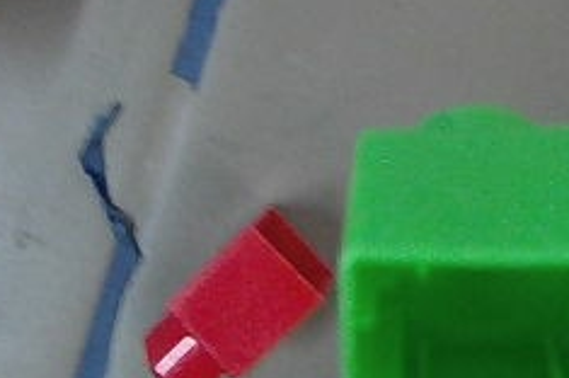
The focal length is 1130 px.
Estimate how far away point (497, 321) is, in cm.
13.6
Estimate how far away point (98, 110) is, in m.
0.37
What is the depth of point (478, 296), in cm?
13.2
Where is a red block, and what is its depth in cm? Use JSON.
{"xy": [267, 279], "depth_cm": 33.3}
